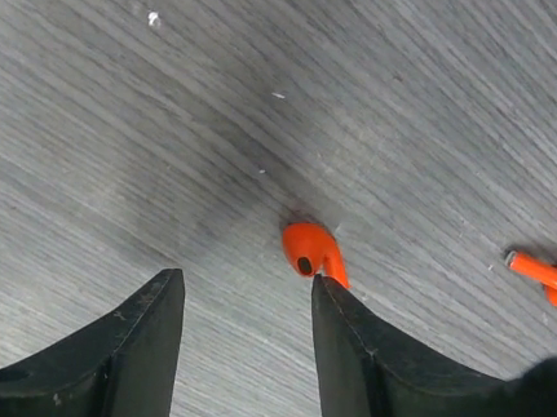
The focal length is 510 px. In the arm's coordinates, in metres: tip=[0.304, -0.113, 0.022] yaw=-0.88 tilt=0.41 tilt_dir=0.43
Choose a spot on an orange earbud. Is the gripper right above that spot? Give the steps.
Orange earbud: at (310, 248)
Spot straight below the gripper: (241, 263)
Gap right in the picture ~ 0.019 m
Gap up in the picture ~ 0.010 m
Picture right, in the arm's axes = (cos(yaw), sin(yaw)) = (cos(-0.88), sin(-0.88)) = (0.637, -0.771)
Picture up, in the arm's axes = (-sin(yaw), cos(yaw)) = (0.771, 0.637)
Move = gap right * picture right + gap up * picture up = 0.019 * (0.637, -0.771) + 0.010 * (0.771, 0.637) = (0.020, -0.008) m
Target = tip + move = (0.304, -0.113) + (0.020, -0.008) = (0.324, -0.121) m
Length of the move = sqrt(0.020**2 + (-0.008)**2) = 0.022 m
Lined up (within 0.02 m)? 0.022 >= 0.02, so no
